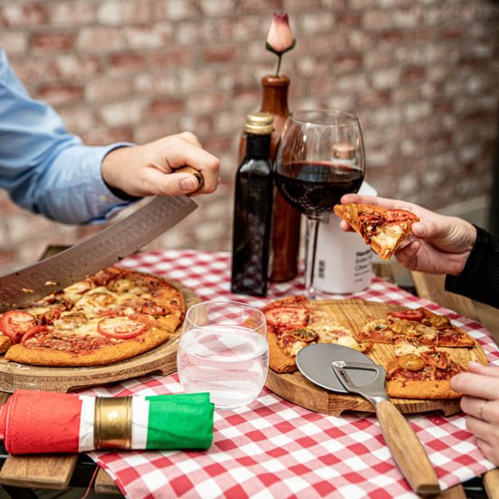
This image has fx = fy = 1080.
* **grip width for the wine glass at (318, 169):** 0.3 ft
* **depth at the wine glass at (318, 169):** 4.2 ft
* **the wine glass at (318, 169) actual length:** 0.7 ft
